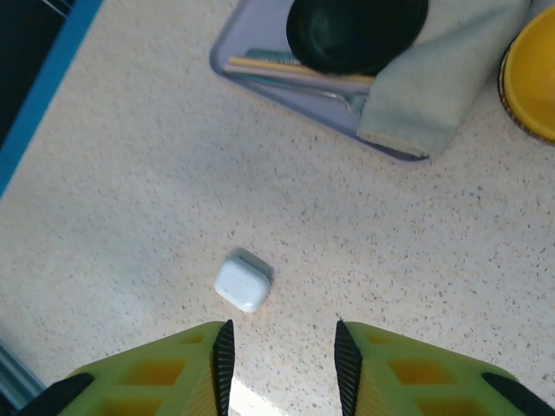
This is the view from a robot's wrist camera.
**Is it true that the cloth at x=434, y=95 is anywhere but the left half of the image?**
yes

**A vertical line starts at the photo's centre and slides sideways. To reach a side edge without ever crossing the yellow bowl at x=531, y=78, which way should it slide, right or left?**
left

